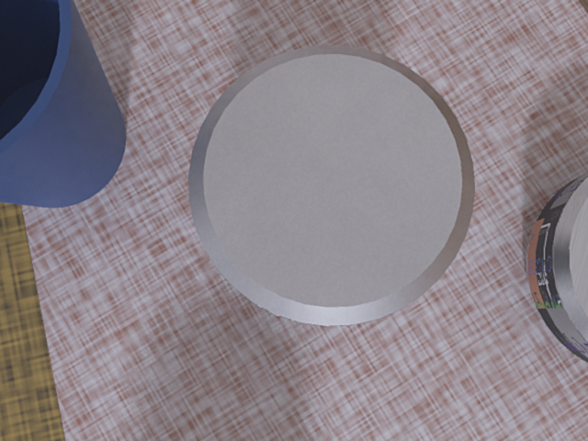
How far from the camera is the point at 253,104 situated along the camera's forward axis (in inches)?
5.70

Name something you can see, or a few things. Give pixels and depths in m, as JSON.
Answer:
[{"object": "can", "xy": [331, 185], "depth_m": 0.142}]

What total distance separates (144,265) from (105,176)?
0.04m

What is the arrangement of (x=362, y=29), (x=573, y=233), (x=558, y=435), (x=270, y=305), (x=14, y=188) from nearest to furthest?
(x=270, y=305)
(x=14, y=188)
(x=573, y=233)
(x=558, y=435)
(x=362, y=29)

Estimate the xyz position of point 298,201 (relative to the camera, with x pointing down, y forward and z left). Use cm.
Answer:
(-0.4, 14.2, -0.1)

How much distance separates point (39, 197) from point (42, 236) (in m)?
0.05

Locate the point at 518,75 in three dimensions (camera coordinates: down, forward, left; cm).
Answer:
(-6.2, 27.4, -9.7)

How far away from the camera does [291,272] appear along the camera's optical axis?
13.9cm

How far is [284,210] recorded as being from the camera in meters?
0.14

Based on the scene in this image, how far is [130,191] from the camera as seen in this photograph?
266 millimetres

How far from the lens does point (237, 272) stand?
140mm

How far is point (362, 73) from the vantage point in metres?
0.15

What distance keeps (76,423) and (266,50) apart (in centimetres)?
17.3

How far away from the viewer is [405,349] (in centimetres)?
25.7

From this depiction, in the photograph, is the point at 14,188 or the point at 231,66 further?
the point at 231,66

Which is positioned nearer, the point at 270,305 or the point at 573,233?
the point at 270,305

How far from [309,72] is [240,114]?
0.73 inches

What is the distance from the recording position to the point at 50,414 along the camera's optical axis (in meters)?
0.25
